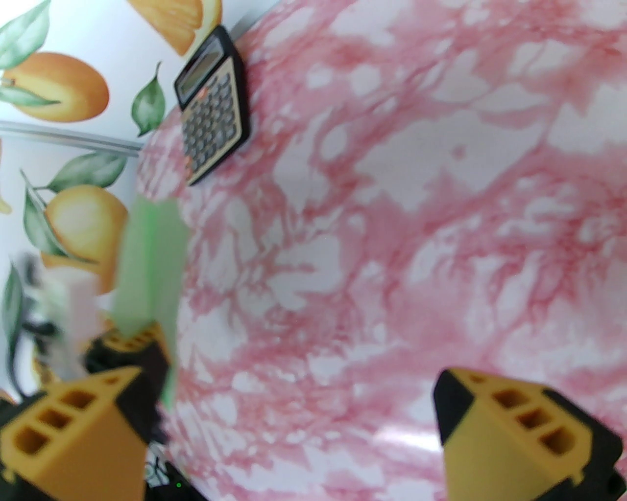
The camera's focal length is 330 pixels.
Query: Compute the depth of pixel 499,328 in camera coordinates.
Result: About 0.144 meters.
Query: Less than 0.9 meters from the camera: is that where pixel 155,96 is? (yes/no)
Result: yes
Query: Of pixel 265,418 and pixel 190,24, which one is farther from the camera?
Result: My answer is pixel 190,24.
